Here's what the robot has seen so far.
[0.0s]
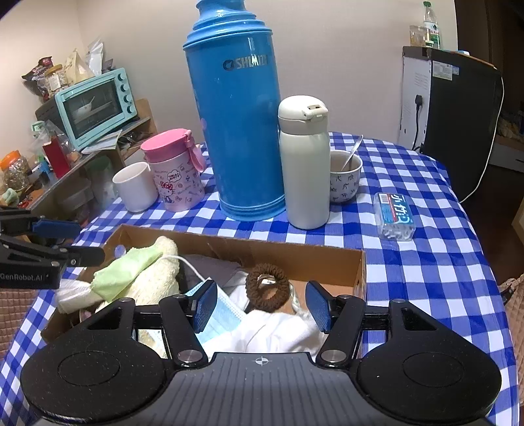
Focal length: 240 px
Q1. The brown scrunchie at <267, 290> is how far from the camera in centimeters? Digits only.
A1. 26.5

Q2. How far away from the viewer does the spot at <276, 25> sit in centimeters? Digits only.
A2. 72.9

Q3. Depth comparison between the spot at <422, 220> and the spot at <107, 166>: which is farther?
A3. spot at <107, 166>

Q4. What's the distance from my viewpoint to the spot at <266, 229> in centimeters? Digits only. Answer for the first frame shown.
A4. 37.5

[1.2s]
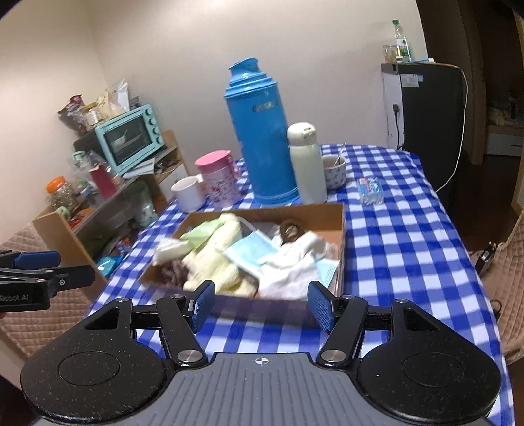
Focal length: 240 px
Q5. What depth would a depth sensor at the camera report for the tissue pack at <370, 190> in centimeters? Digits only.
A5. 50.1

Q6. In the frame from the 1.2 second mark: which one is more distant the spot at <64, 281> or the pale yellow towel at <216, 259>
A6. pale yellow towel at <216, 259>

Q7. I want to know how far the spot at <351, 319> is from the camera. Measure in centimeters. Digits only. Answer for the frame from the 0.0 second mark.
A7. 7.6

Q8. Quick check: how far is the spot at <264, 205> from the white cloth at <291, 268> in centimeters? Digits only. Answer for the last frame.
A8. 28.1

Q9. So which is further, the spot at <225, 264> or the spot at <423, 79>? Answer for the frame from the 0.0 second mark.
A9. spot at <423, 79>

